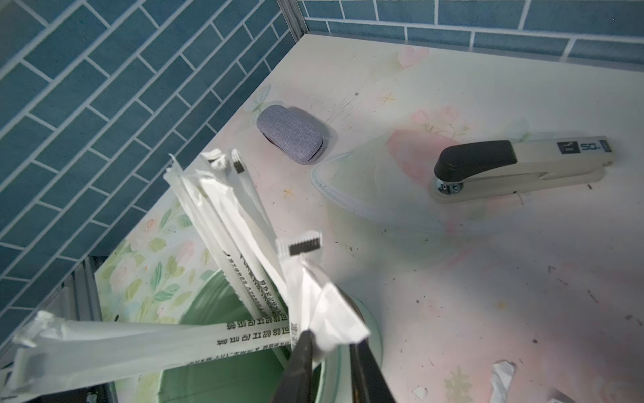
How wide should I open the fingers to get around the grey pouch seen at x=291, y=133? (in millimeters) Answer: Close to 57 mm.
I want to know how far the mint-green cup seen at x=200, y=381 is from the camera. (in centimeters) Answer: Roughly 14.8 cm from the viewpoint.
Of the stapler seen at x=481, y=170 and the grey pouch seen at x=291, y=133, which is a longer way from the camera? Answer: Farther: the grey pouch
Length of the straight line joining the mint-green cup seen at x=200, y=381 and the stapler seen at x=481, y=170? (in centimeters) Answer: That's roughly 28.4 cm.
